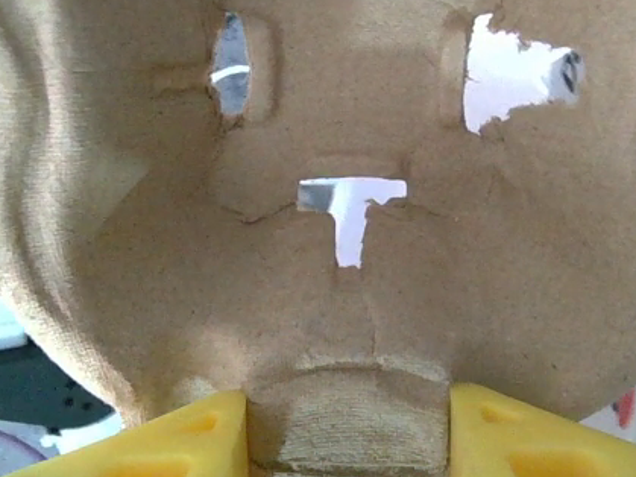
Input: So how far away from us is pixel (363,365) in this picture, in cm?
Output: 9.0 centimetres
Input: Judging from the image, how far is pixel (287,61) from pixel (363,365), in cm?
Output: 5.1 centimetres
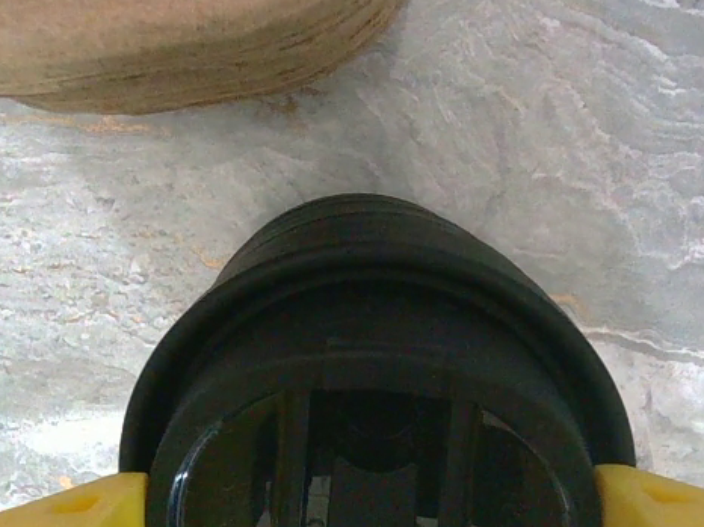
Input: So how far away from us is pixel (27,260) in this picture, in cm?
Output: 17.6 centimetres
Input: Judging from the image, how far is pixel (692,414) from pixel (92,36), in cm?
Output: 19.1 centimetres
